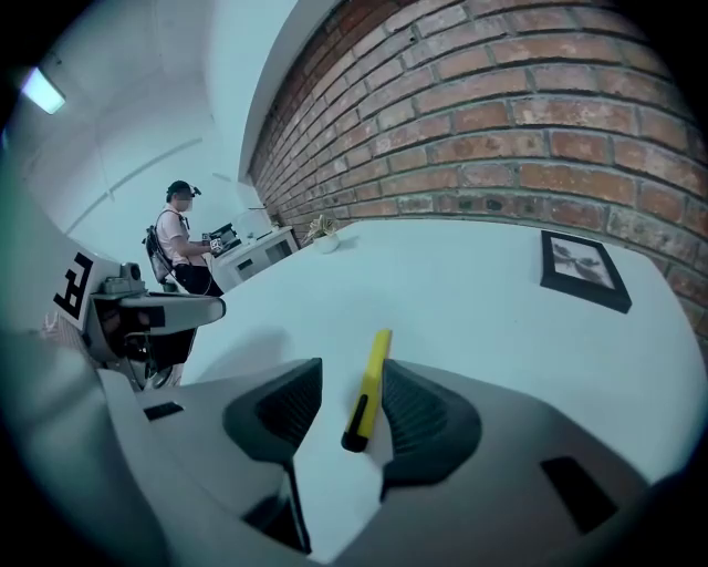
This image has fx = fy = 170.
how far behind the surface at <347, 330>, depth-wise, is the surface at <454, 268>? Answer in a sentence.

Depth difference is 1.1in.

The surface at <342, 229> and the surface at <271, 141>: how much farther off is the second one? Tell me briefly.

Looks like 7.6in.

What is the distance between the camera and the surface at <450, 250>? Tell me briefly.

Approximately 9.5in.

At what distance from the camera does the surface at <459, 282> appear? Answer in a sentence.

Its depth is about 6.9in.

How far is the surface at <256, 220> from me, looking through this camera? Answer in a sentence.

I'd say 44.6in.

Between the surface at <454, 268> and the surface at <459, 282>, what's the distance? Answer in a sentence.

It comes to 1.3in.

